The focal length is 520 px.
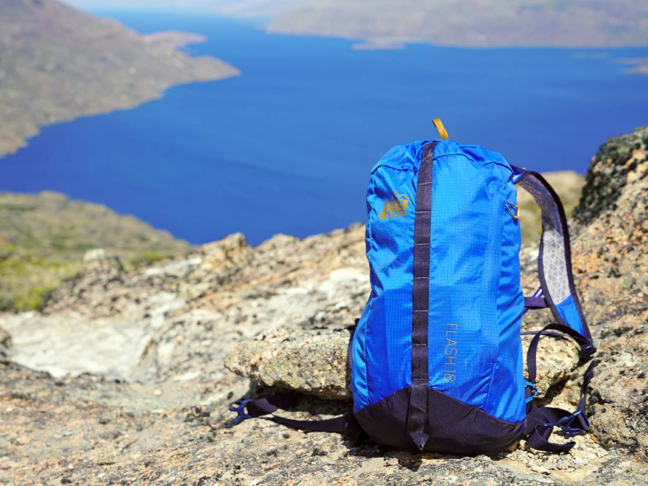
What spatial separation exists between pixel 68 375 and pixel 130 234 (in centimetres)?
6819

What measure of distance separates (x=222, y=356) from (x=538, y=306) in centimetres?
301

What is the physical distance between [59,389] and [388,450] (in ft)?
11.3

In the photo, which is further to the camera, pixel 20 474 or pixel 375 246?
pixel 20 474

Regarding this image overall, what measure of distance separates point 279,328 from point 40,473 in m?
1.75

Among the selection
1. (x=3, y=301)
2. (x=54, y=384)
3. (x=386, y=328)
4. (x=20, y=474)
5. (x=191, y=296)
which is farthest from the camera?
(x=3, y=301)

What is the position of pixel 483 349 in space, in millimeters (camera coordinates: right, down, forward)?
(710, 474, 2346)

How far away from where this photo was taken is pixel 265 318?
5566 mm

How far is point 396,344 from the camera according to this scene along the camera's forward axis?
2.40 m

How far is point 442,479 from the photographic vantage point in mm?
2254

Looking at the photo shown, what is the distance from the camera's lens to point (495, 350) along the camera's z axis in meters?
2.37

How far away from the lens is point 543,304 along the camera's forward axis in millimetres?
3196

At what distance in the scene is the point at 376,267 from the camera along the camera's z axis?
2559 millimetres

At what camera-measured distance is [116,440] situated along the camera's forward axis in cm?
355

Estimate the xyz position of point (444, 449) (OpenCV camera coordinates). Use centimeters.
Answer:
(55, 94, 240)

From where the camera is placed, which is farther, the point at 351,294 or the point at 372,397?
the point at 351,294

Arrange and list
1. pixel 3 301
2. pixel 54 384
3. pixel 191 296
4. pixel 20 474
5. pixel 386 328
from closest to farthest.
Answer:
pixel 386 328 < pixel 20 474 < pixel 54 384 < pixel 191 296 < pixel 3 301

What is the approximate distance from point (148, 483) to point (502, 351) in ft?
6.41

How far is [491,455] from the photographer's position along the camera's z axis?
2.48m

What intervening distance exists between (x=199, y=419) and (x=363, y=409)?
161cm

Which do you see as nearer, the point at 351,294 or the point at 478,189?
the point at 478,189

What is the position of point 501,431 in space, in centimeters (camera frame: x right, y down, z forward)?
(79, 84, 237)

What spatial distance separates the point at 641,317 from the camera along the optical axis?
3187 millimetres
